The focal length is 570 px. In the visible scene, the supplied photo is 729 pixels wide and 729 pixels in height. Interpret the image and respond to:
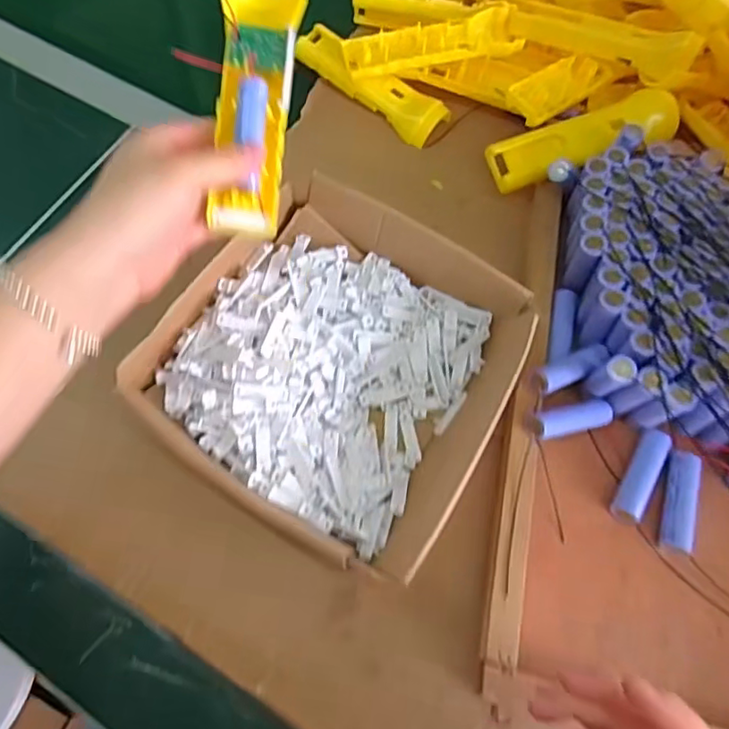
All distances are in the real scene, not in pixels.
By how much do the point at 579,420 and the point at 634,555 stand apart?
9.3 cm

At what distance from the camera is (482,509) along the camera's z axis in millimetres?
403

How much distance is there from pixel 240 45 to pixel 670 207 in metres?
0.321

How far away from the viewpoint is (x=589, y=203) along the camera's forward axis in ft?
1.435

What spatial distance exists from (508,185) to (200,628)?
1.358ft

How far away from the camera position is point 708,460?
1.403 feet

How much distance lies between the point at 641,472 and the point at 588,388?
0.065 metres

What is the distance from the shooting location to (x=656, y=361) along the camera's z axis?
386 mm

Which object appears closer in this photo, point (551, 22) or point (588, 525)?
point (588, 525)

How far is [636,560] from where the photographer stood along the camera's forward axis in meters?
0.397

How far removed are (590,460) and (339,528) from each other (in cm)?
18.8

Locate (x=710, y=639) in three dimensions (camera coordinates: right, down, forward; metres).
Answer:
(0.213, 0.170, 0.380)

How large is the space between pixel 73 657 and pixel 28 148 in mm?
668

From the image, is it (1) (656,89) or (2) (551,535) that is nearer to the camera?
(2) (551,535)

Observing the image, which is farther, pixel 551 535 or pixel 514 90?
pixel 514 90

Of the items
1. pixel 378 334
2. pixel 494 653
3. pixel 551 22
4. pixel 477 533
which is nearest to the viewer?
pixel 494 653

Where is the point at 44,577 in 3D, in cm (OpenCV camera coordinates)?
(-22.4, 14.8, 38.1)

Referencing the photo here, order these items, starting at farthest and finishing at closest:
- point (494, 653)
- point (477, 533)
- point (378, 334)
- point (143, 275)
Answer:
point (378, 334) > point (477, 533) > point (494, 653) > point (143, 275)

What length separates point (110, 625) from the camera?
37.2 cm

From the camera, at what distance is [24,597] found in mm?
373

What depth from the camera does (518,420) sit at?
1.345 feet

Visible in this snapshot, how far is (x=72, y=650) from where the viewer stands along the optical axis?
0.363 meters

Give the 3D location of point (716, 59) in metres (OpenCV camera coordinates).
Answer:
(0.292, -0.255, 0.508)
